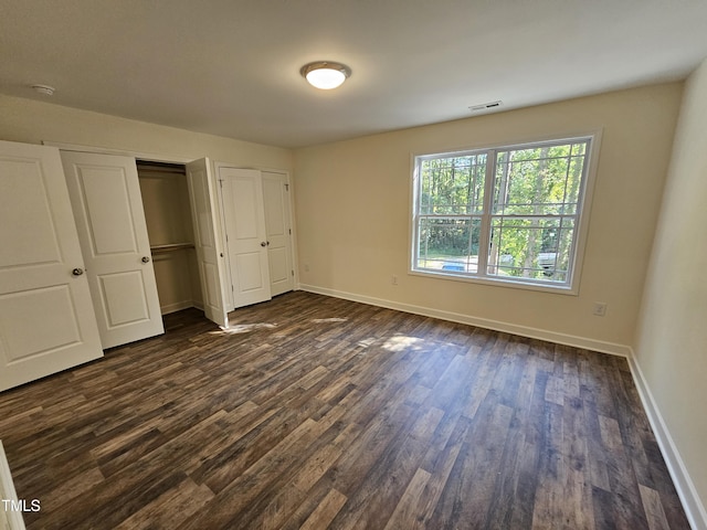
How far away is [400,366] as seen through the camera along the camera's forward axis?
268 cm

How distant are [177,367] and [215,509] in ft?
5.47

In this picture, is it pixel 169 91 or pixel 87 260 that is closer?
pixel 169 91

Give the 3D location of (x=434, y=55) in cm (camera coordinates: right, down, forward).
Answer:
(54, -140, 189)

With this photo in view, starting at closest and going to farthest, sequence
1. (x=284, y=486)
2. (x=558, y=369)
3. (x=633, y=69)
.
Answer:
(x=284, y=486)
(x=633, y=69)
(x=558, y=369)

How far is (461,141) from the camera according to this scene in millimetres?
3322

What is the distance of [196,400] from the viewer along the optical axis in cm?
223

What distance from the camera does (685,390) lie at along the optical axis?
1.61 metres

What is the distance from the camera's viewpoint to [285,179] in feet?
15.9

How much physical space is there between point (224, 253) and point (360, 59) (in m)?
3.12

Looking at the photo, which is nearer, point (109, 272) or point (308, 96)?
point (308, 96)

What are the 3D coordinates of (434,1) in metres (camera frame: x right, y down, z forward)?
(0.40, -1.30, 1.39)

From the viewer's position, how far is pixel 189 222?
13.8 ft

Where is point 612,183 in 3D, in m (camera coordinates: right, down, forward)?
(2.40, -0.75, 2.61)

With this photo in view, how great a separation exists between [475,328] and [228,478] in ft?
9.64

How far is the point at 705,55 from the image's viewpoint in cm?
189

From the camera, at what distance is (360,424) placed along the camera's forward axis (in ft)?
6.43

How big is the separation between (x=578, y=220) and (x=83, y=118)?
502cm

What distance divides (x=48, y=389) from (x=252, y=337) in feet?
5.58

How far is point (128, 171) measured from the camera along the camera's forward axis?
301 centimetres

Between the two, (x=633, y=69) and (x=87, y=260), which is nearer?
(x=633, y=69)

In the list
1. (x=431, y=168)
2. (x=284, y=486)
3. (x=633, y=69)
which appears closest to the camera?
(x=284, y=486)

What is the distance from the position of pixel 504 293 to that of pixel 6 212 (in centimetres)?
474
